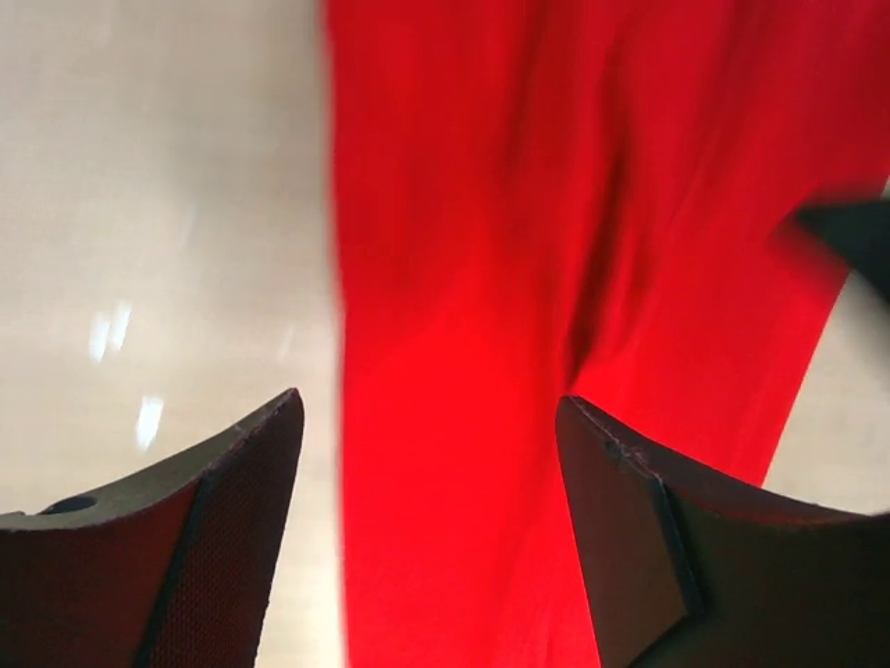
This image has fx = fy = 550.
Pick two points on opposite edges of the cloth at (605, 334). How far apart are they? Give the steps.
Actual size ≈ 22.6 cm
Endpoints: (342, 334), (821, 334)
Apparent size = 821 - 342 = 479 px
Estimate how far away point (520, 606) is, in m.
0.295
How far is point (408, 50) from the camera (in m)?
0.188
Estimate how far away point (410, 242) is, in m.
0.212
